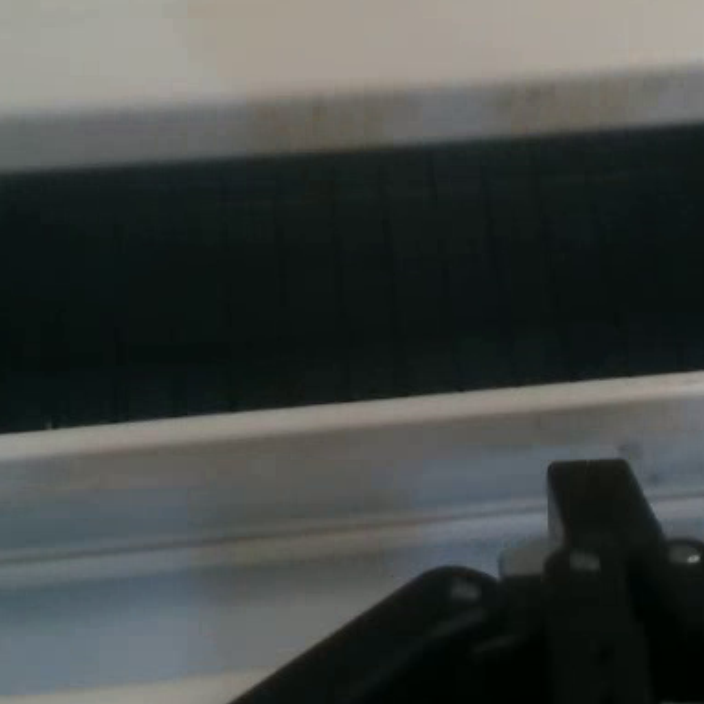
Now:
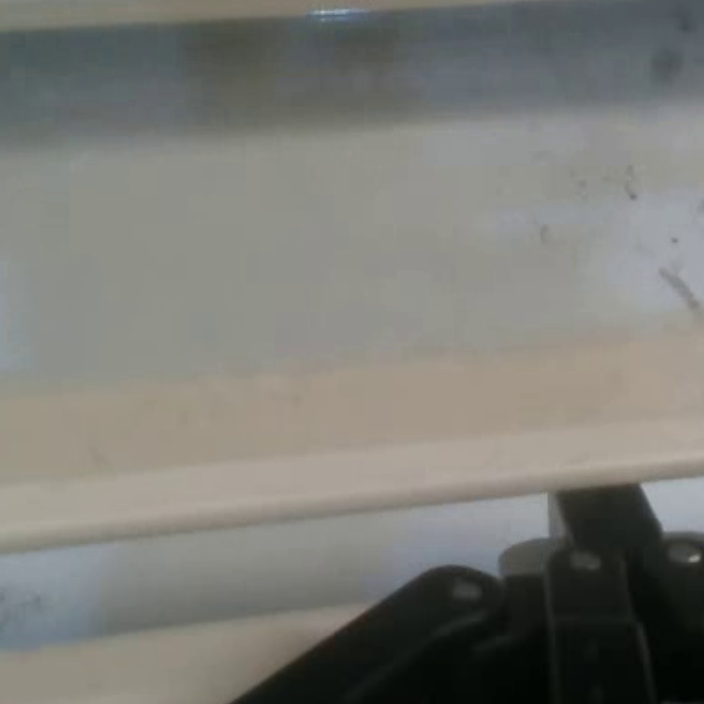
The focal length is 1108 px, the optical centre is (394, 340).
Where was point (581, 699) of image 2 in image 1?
on the gripper
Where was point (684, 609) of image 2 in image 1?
on the gripper
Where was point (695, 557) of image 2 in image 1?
on the gripper
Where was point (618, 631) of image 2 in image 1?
on the gripper
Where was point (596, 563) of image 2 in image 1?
on the gripper
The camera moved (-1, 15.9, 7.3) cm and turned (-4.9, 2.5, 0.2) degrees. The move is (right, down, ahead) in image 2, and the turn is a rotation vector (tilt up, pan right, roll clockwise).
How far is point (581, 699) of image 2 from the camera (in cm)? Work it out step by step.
Match in image 1: it moves with the camera, so can't triangulate
Estimated depth ≈ 10.4 cm
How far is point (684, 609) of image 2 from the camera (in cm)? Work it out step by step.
Match in image 1: it moves with the camera, so can't triangulate
Estimated depth ≈ 12.4 cm
